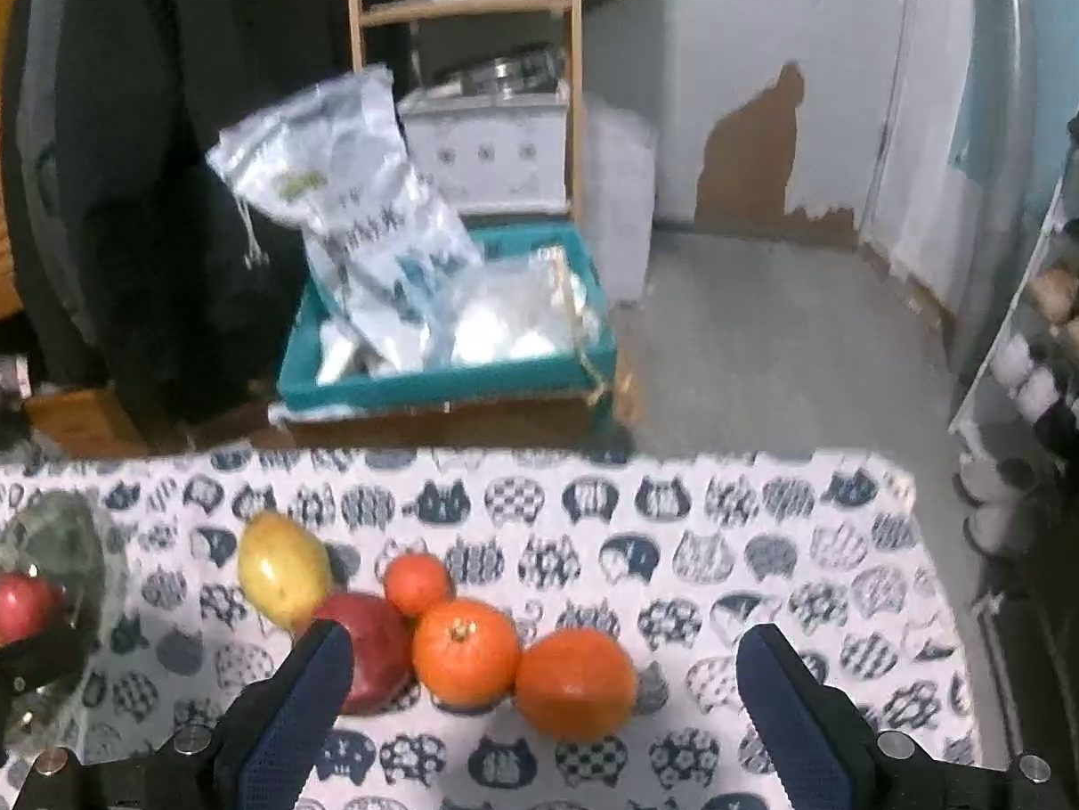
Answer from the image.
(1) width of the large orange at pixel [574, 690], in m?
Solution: about 0.065 m
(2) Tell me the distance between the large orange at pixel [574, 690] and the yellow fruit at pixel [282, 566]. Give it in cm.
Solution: about 18.5 cm
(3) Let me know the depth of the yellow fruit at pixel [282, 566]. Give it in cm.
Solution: about 30.2 cm
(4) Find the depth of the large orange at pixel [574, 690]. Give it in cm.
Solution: about 26.9 cm
